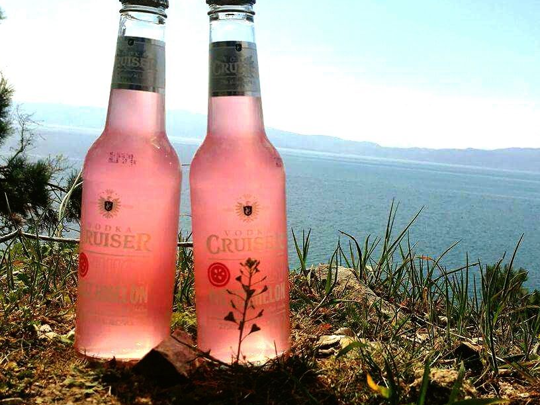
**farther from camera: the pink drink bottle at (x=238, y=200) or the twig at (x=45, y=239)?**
The twig.

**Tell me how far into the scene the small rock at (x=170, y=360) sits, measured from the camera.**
53.4 cm.

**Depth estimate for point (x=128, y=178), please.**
56.2 cm.

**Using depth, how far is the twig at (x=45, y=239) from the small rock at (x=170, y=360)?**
27.7 cm.

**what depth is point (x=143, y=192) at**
56.3 cm.

